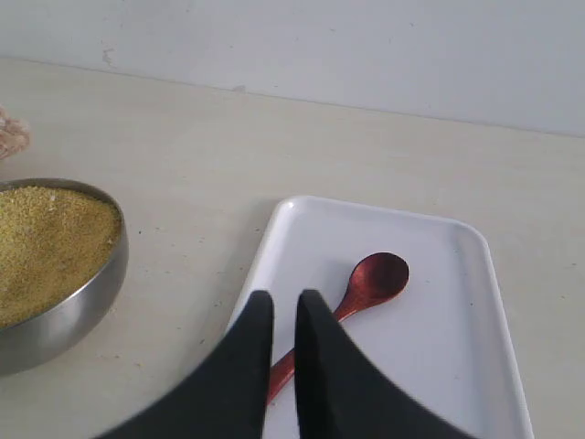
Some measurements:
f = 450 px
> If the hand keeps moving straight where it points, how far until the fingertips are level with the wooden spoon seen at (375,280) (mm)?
Around 212 millimeters
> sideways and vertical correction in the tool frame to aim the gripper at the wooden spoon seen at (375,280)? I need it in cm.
7.0 centimeters to the right / 11.3 centimeters down
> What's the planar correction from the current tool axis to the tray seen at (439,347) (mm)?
110 millimeters to the right / 143 millimeters down
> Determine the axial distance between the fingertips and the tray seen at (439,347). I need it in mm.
Around 168 millimeters
